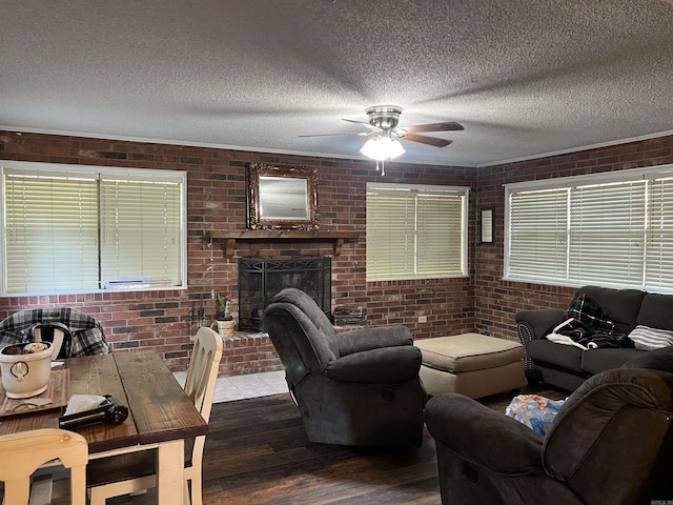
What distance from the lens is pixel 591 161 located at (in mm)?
5199

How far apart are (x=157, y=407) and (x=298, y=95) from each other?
217 cm

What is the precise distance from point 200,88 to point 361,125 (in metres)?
1.46

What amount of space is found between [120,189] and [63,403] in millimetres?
3311

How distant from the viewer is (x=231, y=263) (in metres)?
5.18

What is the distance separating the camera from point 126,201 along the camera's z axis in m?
4.76

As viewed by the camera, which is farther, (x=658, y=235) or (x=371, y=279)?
(x=371, y=279)

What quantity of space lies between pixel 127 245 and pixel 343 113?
2498 millimetres

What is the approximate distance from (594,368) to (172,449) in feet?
11.3

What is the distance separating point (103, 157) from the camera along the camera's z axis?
463 centimetres

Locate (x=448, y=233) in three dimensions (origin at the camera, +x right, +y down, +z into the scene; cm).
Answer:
(147, -26, 659)

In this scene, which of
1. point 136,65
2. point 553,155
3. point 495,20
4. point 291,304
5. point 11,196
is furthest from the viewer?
point 553,155

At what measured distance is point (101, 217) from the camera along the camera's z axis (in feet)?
15.3

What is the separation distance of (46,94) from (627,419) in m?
3.58

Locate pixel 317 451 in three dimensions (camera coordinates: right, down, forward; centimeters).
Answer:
(-12, 126, 318)

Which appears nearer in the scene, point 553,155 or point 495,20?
point 495,20

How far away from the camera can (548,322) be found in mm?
4617

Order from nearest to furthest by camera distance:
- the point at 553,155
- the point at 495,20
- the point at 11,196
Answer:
1. the point at 495,20
2. the point at 11,196
3. the point at 553,155

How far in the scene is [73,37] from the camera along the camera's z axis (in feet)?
7.59

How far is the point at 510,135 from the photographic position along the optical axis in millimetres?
4562

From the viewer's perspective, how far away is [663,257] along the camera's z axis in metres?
4.64

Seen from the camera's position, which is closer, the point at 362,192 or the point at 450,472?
the point at 450,472

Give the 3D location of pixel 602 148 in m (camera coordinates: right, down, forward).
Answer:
(2.69, -1.05, 5.09)
